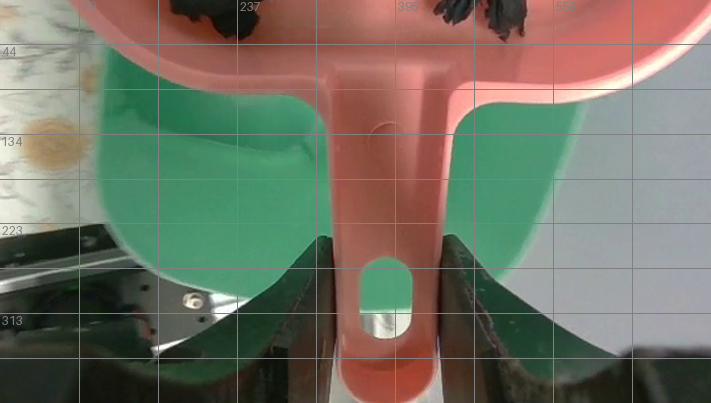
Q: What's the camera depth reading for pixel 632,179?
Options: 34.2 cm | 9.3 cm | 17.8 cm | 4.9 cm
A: 34.2 cm
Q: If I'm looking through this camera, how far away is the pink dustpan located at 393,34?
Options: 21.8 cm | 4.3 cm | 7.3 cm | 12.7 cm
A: 12.7 cm
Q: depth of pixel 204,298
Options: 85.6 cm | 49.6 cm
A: 49.6 cm
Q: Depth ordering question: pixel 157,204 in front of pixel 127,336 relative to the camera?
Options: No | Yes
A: Yes
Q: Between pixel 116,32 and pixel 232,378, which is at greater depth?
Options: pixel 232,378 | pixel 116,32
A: pixel 116,32
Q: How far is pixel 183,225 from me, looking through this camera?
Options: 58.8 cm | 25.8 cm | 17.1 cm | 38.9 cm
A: 25.8 cm
